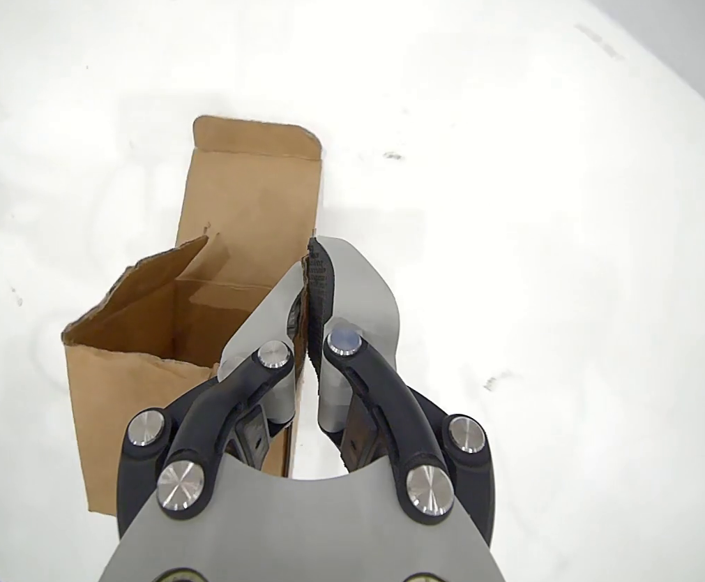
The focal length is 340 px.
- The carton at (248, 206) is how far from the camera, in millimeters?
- roughly 176 mm
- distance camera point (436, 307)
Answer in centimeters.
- roughly 23 cm
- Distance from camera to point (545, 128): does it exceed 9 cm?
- yes
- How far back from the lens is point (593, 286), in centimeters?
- roughly 23 cm
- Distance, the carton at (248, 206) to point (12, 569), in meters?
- roughly 0.34 m
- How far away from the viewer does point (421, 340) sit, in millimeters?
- roughly 228 mm
